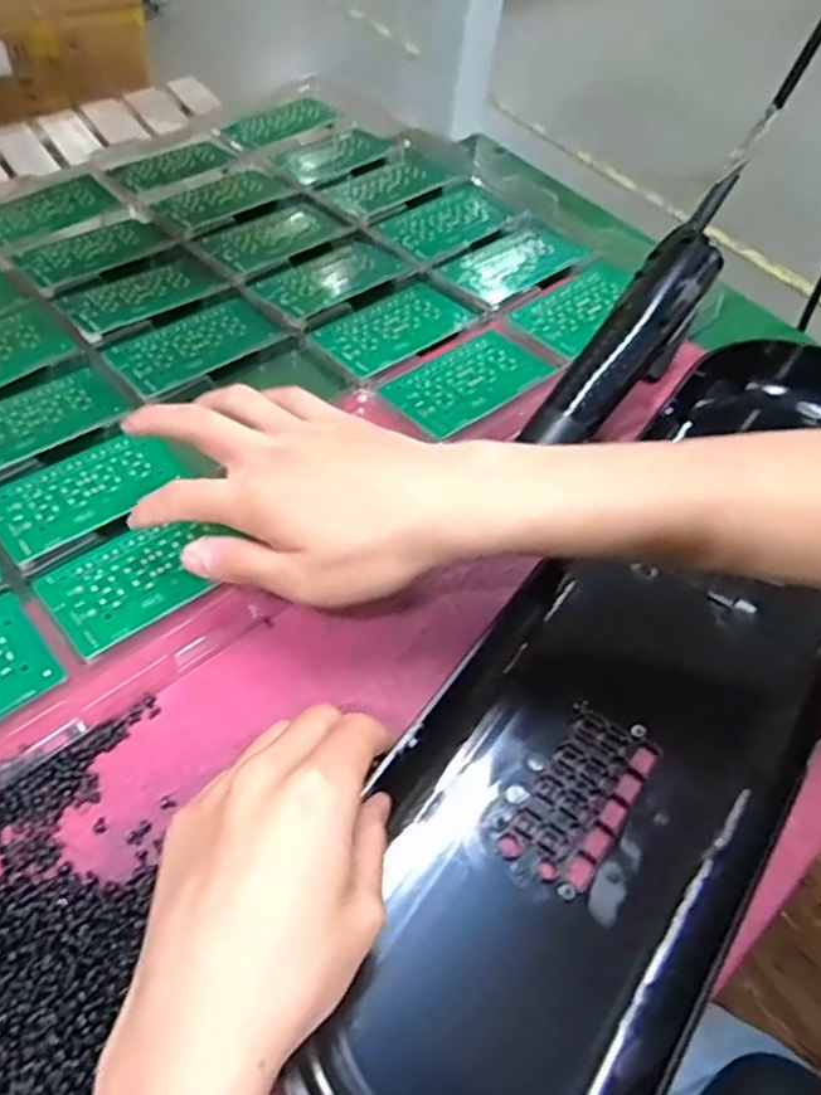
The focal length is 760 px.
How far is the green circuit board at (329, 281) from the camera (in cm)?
54.6
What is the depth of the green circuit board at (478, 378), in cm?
48.2
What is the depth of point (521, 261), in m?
0.554
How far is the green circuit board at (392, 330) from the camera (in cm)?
51.3
